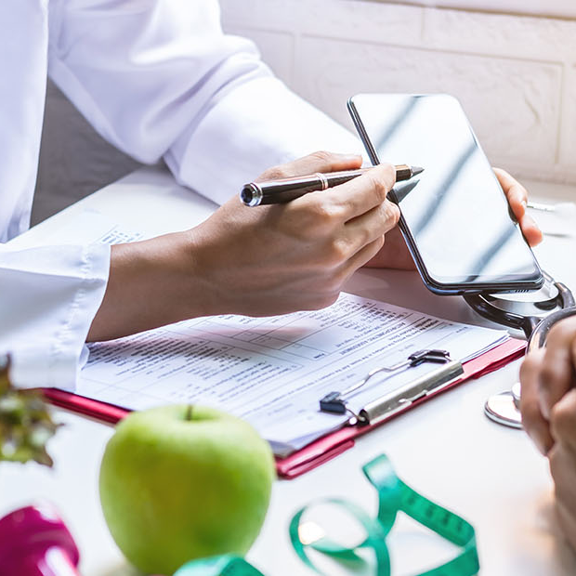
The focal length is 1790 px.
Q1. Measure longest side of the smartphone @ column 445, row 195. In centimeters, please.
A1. Roughly 14 cm

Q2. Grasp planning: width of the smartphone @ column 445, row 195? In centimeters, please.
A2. Roughly 7 cm

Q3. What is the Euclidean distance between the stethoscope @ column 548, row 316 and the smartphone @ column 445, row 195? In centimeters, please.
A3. Roughly 14 cm

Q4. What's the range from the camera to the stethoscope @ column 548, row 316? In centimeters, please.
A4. Roughly 102 cm

